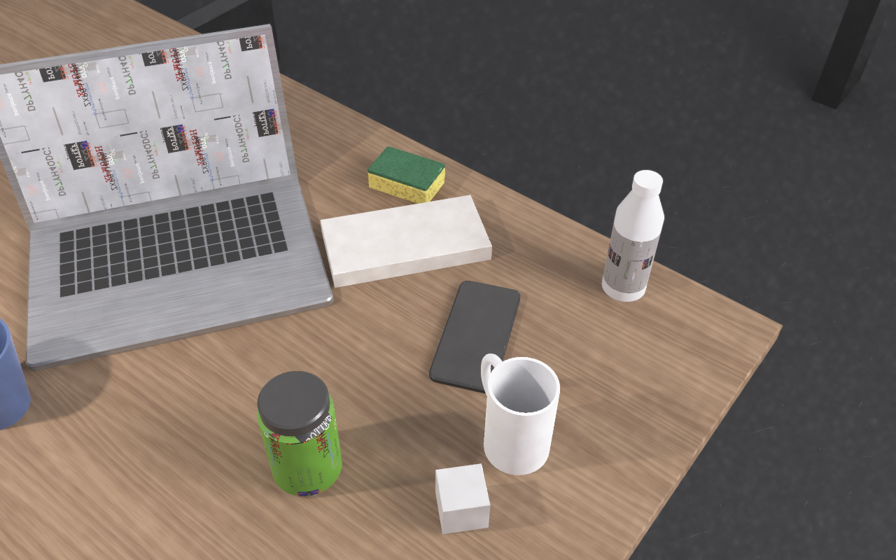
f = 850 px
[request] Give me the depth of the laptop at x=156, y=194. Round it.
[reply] Approx. 43 in
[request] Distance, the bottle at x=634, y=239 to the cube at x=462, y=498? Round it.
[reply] Approx. 14 in
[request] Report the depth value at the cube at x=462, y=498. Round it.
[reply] Approx. 31 in
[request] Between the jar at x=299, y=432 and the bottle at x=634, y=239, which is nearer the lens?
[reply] The jar
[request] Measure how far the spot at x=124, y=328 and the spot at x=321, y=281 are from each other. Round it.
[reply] Approx. 9 in
